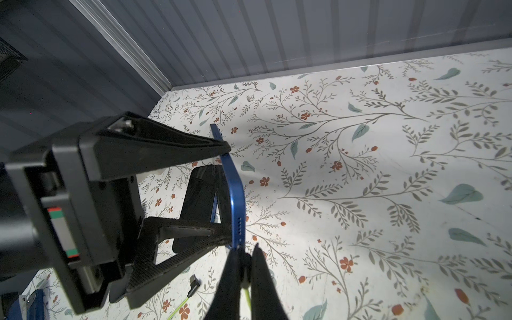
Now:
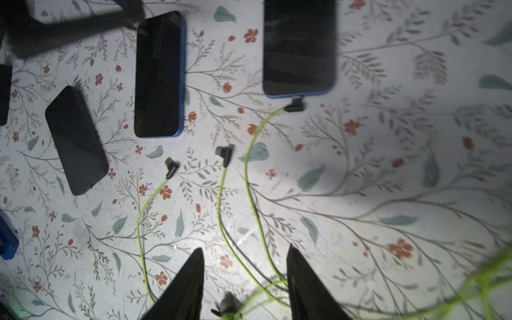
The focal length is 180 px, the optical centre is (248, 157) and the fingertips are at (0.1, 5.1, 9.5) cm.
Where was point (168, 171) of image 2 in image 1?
[190, 288]
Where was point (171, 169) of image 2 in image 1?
[193, 287]
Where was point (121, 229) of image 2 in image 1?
out of view
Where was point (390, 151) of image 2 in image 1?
[387, 295]
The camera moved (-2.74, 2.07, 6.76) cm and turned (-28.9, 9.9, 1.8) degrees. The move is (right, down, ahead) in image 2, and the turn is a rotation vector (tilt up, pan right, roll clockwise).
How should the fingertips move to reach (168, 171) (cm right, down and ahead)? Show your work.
Same point in image 1: (190, 288)
Lens distortion: small, but non-square pixels can throw off triangulation
Depth ~ 21.5 cm
Right of the camera = (x - centre x) * depth / focal length = (168 - 248) * 21.5 / 180 = -9.6 cm
Down from the camera = (y - centre y) * depth / focal length = (171 - 157) * 21.5 / 180 = 1.7 cm
Offset = (right, down, depth) - fingertips = (-9.6, 1.7, 21.5) - (0.1, 5.1, 9.5) = (-9.7, -3.4, 12.0) cm
Would closing now pinch that exact spot? no
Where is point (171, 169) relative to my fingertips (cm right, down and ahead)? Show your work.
Same point in image 1: (193, 287)
Lens distortion: small, but non-square pixels can throw off triangulation
Depth ~ 21.5 cm
Right of the camera = (x - centre x) * depth / focal length = (171 - 248) * 21.5 / 180 = -9.2 cm
Down from the camera = (y - centre y) * depth / focal length = (169 - 157) * 21.5 / 180 = 1.4 cm
Offset = (right, down, depth) - fingertips = (-9.2, 1.4, 21.5) - (0.1, 5.1, 9.5) = (-9.3, -3.7, 12.0) cm
Would closing now pinch that exact spot? no
